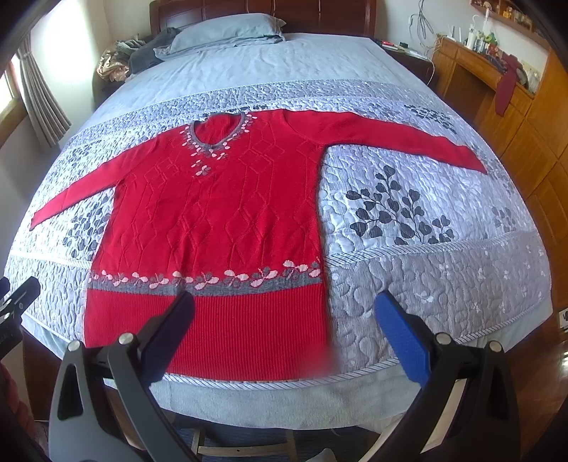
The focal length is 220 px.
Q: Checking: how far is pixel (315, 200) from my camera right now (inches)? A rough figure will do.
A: Roughly 13 inches
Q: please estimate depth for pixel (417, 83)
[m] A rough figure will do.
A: Roughly 0.67 metres
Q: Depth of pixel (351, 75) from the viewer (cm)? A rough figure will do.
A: Roughly 63 centimetres
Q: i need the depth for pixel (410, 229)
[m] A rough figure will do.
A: Roughly 0.30 metres
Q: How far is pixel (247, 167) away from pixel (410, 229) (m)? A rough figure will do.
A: Roughly 0.30 metres
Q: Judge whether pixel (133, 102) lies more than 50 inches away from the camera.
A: No
